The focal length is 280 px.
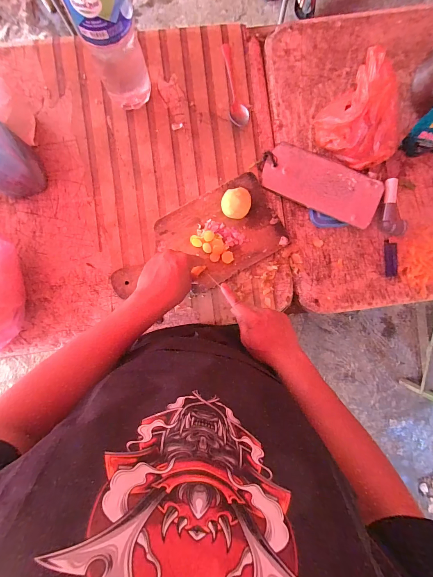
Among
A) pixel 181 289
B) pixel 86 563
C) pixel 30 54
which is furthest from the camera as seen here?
pixel 30 54

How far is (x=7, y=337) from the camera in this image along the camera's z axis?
1.625 ft

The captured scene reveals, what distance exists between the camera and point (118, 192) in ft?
1.801

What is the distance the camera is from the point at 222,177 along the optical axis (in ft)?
1.825

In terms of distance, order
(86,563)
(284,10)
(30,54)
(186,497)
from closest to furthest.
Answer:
(86,563)
(186,497)
(30,54)
(284,10)

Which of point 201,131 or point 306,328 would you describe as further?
point 306,328

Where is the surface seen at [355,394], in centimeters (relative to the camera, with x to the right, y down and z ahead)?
(69.5, 52.9, 138.9)

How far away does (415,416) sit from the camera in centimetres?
139.7

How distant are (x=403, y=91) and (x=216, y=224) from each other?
1.532 feet

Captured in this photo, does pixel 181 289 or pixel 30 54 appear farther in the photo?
pixel 30 54

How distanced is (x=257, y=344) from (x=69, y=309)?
36.6 centimetres

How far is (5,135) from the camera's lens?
43.6 centimetres

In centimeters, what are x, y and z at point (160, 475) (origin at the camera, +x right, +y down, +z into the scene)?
(-3.9, 13.0, 19.3)

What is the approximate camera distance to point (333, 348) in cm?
137.4

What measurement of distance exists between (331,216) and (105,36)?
46.3cm

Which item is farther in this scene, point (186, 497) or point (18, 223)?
point (18, 223)

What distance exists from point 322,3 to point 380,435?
85.40 inches

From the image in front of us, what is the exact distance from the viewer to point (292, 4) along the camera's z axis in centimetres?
130.6

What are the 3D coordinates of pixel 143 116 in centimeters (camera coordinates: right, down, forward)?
(-14.5, -34.0, 55.1)

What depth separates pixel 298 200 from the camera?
1.827 feet

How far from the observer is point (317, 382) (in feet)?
1.365

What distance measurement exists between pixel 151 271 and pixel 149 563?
0.341 meters

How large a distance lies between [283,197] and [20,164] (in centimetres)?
47.2
